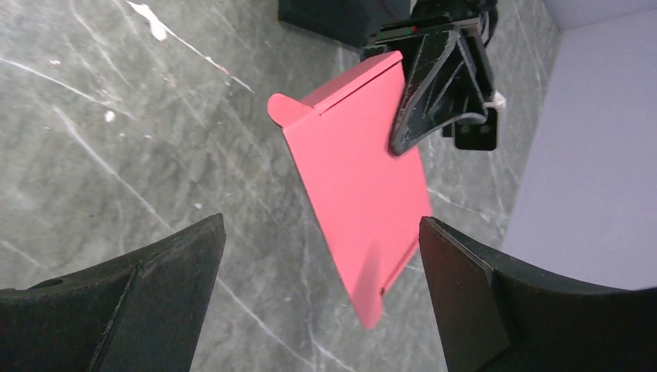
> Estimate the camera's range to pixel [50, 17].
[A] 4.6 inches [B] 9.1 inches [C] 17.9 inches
[B] 9.1 inches
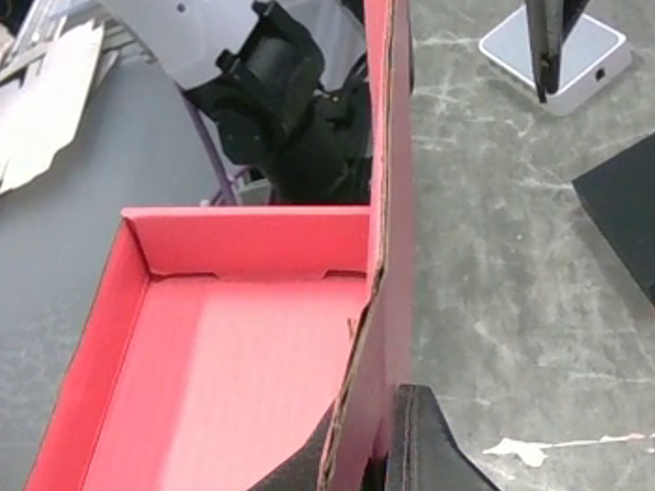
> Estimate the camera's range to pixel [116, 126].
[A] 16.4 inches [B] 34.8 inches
[B] 34.8 inches
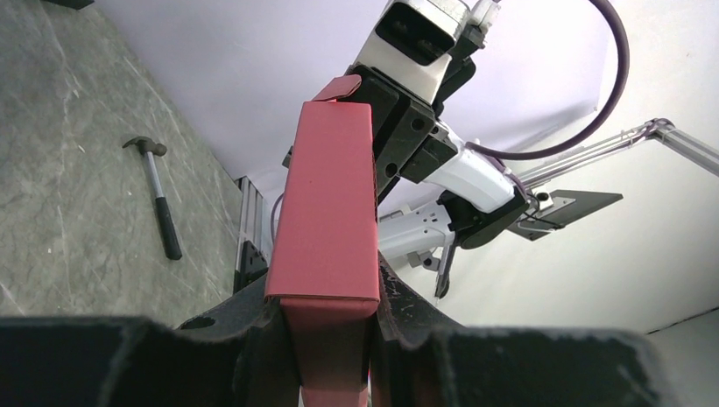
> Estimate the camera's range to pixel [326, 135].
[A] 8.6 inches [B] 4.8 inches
[B] 4.8 inches
